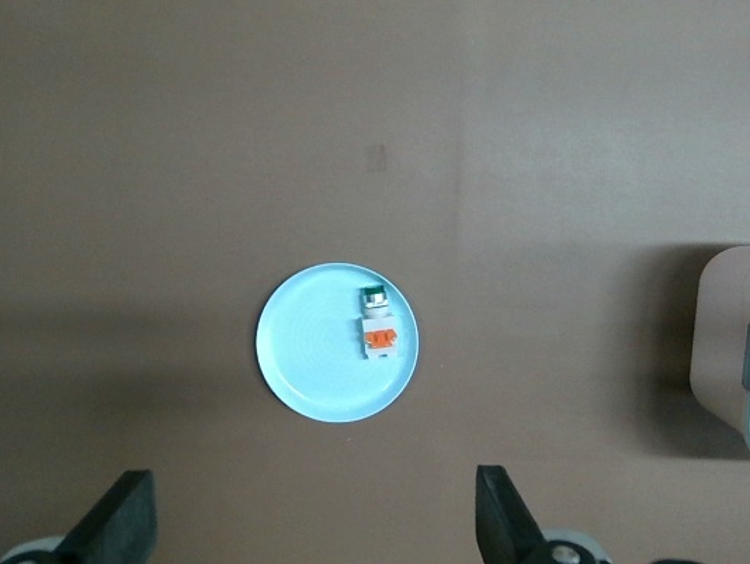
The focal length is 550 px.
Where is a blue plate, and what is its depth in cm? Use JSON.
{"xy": [318, 370], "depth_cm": 64.0}
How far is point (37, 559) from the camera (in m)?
0.10
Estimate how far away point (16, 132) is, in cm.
61.8
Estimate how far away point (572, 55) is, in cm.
60.8
